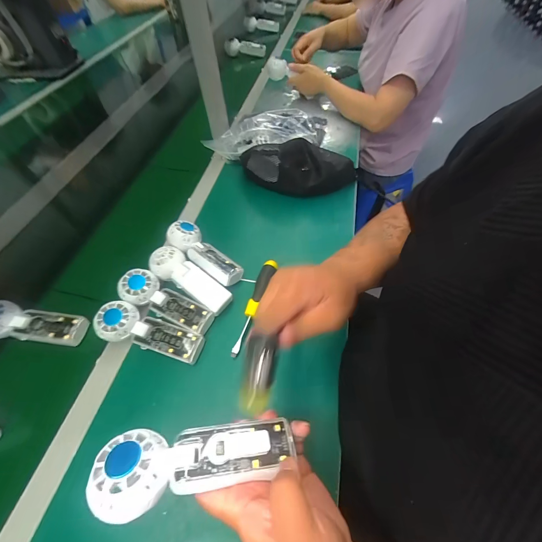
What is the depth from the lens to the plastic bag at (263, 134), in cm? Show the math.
Edges: (202, 144), (327, 122)
True size across the line of sight ≈ 34.2 cm
Size in pixels = √((327 - 202)² + (144 - 122)²) = 127 px
Focal length ≈ 270 px
Depth = focal length × true size / size in pixels = 270 × 34.2 / 127 = 72.7 cm
